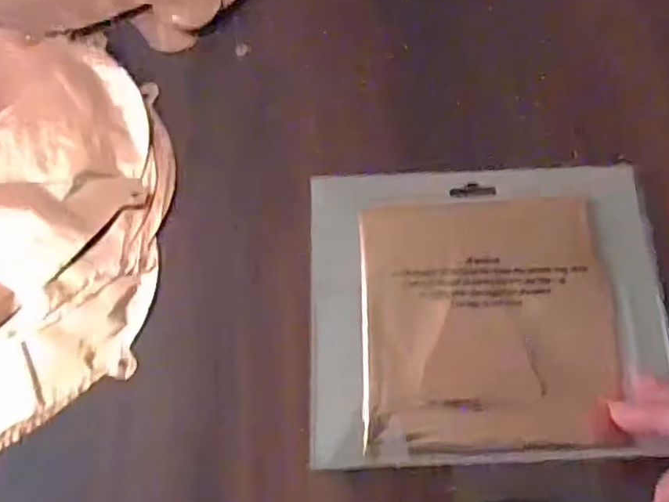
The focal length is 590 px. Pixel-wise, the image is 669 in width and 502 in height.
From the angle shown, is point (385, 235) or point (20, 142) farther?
point (20, 142)

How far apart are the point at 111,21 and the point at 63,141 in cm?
9.1

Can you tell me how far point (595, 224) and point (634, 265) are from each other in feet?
0.104

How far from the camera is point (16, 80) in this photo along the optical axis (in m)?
0.393

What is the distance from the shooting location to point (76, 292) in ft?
1.135

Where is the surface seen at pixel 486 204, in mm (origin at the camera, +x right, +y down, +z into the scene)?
(91, -28, 345)

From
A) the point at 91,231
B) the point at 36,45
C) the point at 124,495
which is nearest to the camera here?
the point at 124,495

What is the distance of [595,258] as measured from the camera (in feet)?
1.063

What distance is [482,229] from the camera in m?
0.339

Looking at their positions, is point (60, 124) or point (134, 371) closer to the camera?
point (134, 371)

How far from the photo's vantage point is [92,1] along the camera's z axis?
1.351 feet

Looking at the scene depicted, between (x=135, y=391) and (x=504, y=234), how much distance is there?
0.221 metres

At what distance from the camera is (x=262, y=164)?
37.1 centimetres

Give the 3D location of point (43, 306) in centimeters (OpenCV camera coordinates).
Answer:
(-16.1, 3.1, 34.4)

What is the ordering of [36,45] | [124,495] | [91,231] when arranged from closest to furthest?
1. [124,495]
2. [91,231]
3. [36,45]

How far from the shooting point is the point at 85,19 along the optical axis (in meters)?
0.405

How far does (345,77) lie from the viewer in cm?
38.6

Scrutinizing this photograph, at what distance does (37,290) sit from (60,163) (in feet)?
0.261

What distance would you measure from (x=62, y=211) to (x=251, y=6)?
18.1cm

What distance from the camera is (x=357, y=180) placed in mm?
352

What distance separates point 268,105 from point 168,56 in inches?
2.93

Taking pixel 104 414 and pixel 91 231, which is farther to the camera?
pixel 91 231

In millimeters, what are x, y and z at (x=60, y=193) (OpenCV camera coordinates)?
(-162, -35, 366)
